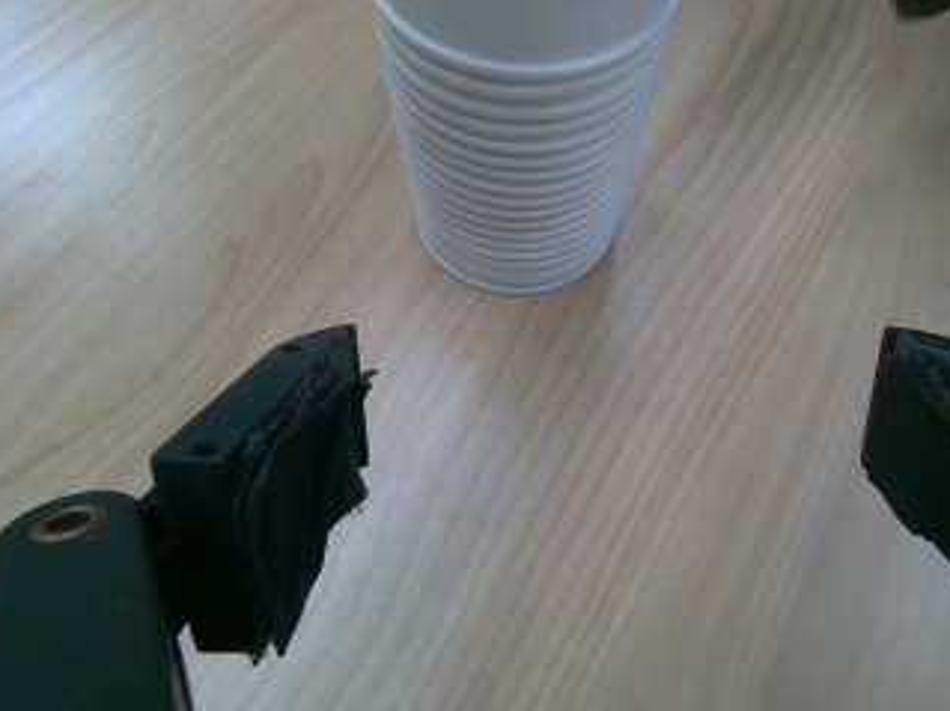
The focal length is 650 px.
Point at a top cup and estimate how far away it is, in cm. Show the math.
Pixel: (525, 40)
Edge pixels: (412, 40), (650, 40)
Span in the image = 650 - 412 = 238 px
Physical span ≈ 5.1 cm
Depth = focal length × physical span / span in the image = 650 × 5.1 / 238 = 13.9 cm
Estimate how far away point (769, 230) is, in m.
0.235
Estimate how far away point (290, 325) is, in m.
0.210
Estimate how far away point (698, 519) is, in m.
0.190
